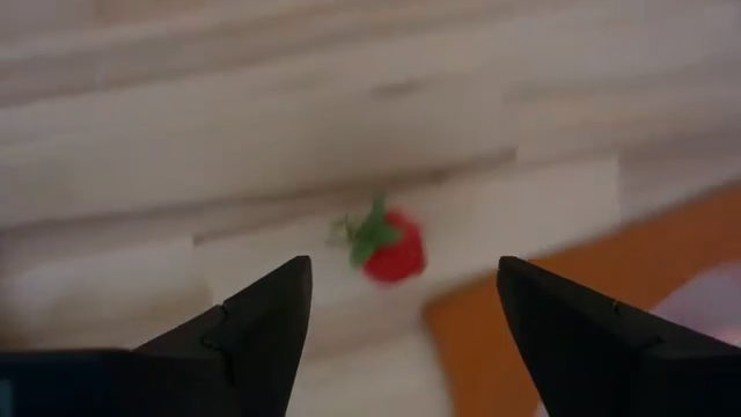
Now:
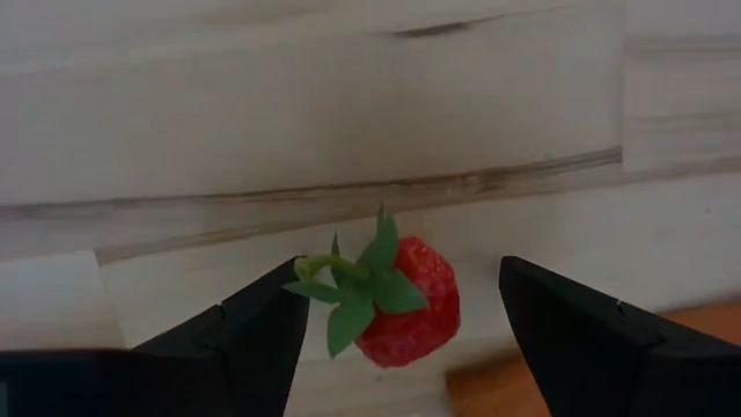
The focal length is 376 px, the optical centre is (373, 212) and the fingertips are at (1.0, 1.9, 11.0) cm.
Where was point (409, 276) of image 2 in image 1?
[394, 227]
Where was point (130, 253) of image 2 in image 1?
[213, 236]
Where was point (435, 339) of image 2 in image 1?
[412, 267]
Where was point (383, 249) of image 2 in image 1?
[378, 216]
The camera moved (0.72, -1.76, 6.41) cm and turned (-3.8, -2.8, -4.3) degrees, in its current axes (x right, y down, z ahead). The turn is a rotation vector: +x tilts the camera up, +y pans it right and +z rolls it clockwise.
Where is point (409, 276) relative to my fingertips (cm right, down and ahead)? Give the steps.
In image 1: (394, 227)
Lens distortion: small
Corrected for the turn = (394, 227) rotated by (3.8, 2.8, 4.3) degrees = (412, 204)
Disparity in y = 204 - 276 = -72 px
Pixels from centre = 204 - 212 = -8 px
Depth = (focal length * move down - pixels from centre * move ahead) / disparity = (376 * (-1.76) - (-8) * 6.41) / (-72) = (-661.76 - (-51.28)) / (-72) = -610.48 / (-72) = 8.5 cm
Right of the camera = (x - centre x) * depth / focal length = (409 - 373) * 8.5 / 376 = 0.8 cm
Down from the camera = (y - centre y) * depth / focal length = (276 - 212) * 8.5 / 376 = 1.4 cm
From the fingertips = (right, down, depth) - fingertips = (0.8, 1.4, 8.5) - (1.0, 1.9, 11.0) = (-0.2, -0.5, -2.5) cm
Would the fingertips close on that exact spot? maybe
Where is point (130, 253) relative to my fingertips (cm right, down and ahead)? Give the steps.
In image 1: (213, 236)
Lens distortion: small
Corrected for the turn = (213, 236) rotated by (3.8, 2.8, 4.3) degrees = (234, 200)
Disparity in x = 234 - 130 = 104 px
Pixels from centre = 234 - 373 = -139 px
Depth = (focal length * move right - pixels from centre * move ahead) / disparity = (376 * 0.72 - (-139) * 6.41) / 104 = (270.72 - (-890.99)) / 104 = 1161.71 / 104 = 11.2 cm
Right of the camera = (x - centre x) * depth / focal length = (130 - 373) * 11.2 / 376 = -7.2 cm
Down from the camera = (y - centre y) * depth / focal length = (253 - 212) * 11.2 / 376 = 1.2 cm
From the fingertips = (right, down, depth) - fingertips = (-7.2, 1.2, 11.2) - (1.0, 1.9, 11.0) = (-8.2, -0.7, 0.2) cm
Would the fingertips close on that exact spot? no
